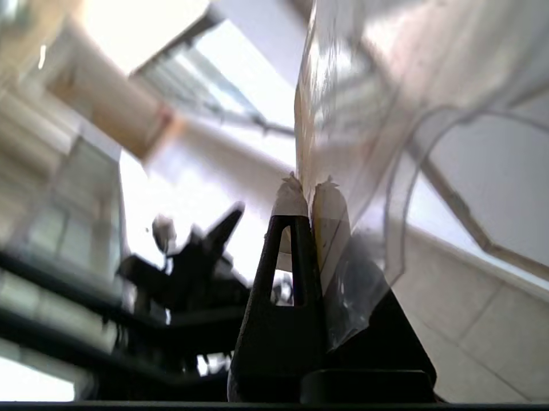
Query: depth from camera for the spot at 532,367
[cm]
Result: Approximately 113.7 centimetres
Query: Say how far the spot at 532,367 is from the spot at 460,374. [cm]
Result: Approximately 22.2 centimetres
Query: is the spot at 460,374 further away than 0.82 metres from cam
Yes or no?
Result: Yes
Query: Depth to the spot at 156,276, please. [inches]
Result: Approximately 23.4 inches
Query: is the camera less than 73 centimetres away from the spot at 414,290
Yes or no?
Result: No
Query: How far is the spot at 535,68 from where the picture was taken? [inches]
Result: Approximately 20.1 inches
